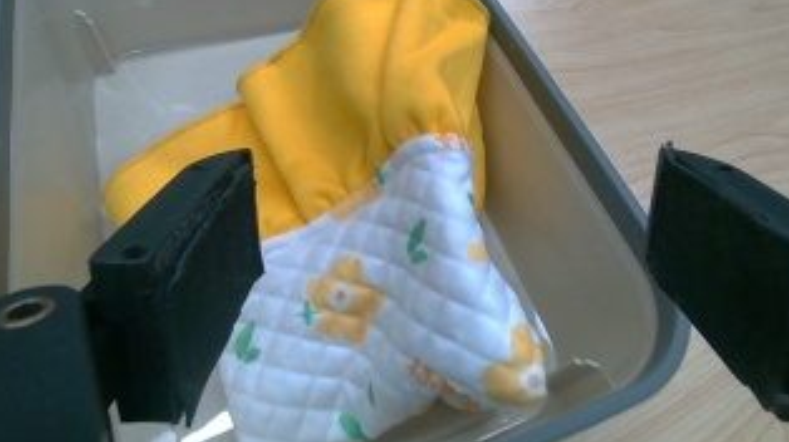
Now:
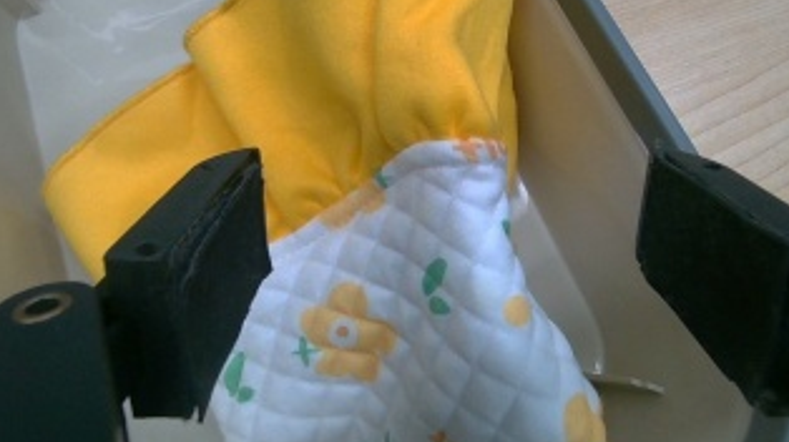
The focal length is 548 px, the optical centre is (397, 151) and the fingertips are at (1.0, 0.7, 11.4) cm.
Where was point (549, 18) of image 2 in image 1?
[511, 87]
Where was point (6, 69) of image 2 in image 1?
[84, 107]
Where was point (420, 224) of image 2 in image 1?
[408, 200]
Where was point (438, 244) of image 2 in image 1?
[420, 210]
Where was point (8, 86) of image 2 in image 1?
[85, 119]
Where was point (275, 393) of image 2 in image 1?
[279, 350]
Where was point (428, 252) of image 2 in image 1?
[412, 218]
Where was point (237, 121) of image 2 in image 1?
[271, 141]
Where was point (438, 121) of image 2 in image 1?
[425, 121]
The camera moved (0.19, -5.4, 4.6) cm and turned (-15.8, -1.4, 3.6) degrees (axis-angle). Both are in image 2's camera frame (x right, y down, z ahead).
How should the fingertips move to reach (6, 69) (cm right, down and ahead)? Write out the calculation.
Match in image 1: (84, 107)
Lens distortion: small
With the camera's turn undone = (84, 107) rotated by (15.8, 1.4, -3.6) degrees = (77, -30)
Disparity in y = -30 − 69 = -99 px
Pixels from centre = -30 − 151 = -181 px
Depth = (focal length × move down − pixels from centre × move ahead) ÷ disparity = (548 × (-5.4) − (-181) × 4.6) ÷ (-99) = (-2959.2 − (-832.6)) ÷ (-99) = -2126.6 ÷ (-99) = 21.5 cm
Right of the camera ≈ -15.5 cm
Down from the camera ≈ -3.3 cm
From the fingertips = (right, down, depth) − fingertips = (-15.5, -3.3, 21.5) − (1.0, 0.7, 11.4) = (-16.5, -4.0, 10.1) cm
Between the fingers? no
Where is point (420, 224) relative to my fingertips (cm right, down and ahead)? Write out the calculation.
Match in image 1: (408, 200)
Lens distortion: small
With the camera's turn undone = (408, 200) rotated by (15.8, 1.4, -3.6) degrees = (420, 46)
Disparity in y = 46 − 224 = -178 px
Pixels from centre = 46 − 151 = -105 px
Depth = (focal length × move down − pixels from centre × move ahead) ÷ disparity = (548 × (-5.4) − (-105) × 4.6) ÷ (-178) = (-2959.2 − (-483)) ÷ (-178) = -2476.2 ÷ (-178) = 13.9 cm
Right of the camera = (x − centre x) × depth ÷ focal length = (420 − 397) × 13.9 ÷ 548 = 0.6 cm
Down from the camera = (y − centre y) × depth ÷ focal length = (224 − 151) × 13.9 ÷ 548 = 1.9 cm
From the fingertips = (right, down, depth) − fingertips = (0.6, 1.9, 13.9) − (1.0, 0.7, 11.4) = (-0.4, 1.2, 2.5) cm
Between the fingers? no
